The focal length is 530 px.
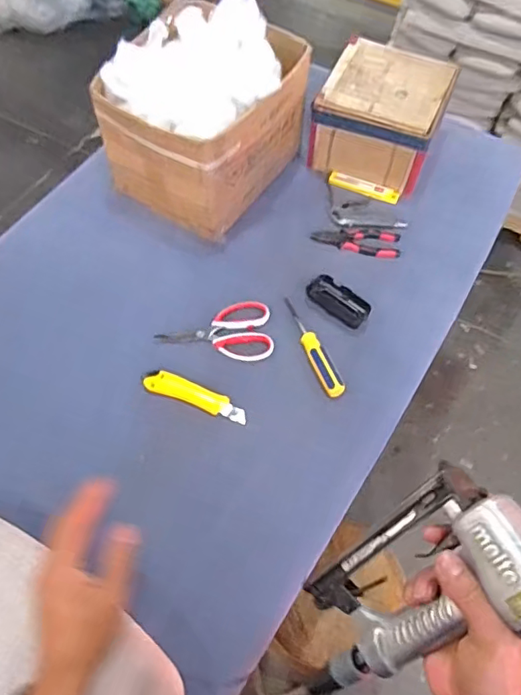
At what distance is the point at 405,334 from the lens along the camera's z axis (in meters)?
0.893

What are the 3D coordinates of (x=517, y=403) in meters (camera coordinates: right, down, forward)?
(0.796, 0.179, 1.647)

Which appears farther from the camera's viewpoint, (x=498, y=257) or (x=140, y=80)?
(x=498, y=257)

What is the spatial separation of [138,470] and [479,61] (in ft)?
5.396

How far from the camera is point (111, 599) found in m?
0.386

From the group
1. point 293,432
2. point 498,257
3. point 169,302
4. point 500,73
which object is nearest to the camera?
point 293,432

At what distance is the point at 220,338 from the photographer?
870 mm

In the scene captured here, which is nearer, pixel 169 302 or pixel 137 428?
pixel 137 428

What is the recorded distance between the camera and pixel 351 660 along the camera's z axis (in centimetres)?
40.9

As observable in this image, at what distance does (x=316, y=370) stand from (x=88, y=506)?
47.9cm

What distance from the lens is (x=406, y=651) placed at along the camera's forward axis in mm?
378

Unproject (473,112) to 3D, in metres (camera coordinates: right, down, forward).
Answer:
(0.688, -0.744, 1.866)

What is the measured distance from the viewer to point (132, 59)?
36.57 inches

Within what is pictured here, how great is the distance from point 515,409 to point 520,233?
29.44 inches

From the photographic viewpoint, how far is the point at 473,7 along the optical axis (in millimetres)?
1668

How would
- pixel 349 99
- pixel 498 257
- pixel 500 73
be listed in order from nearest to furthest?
pixel 349 99
pixel 500 73
pixel 498 257

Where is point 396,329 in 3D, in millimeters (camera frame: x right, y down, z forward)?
(225, -25, 894)

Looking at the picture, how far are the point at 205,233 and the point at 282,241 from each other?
137 mm

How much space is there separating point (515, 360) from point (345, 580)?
4.862 feet

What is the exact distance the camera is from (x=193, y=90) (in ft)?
2.996

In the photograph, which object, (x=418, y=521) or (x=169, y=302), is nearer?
(x=418, y=521)

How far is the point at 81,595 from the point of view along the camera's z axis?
37.9cm

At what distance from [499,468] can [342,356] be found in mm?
995
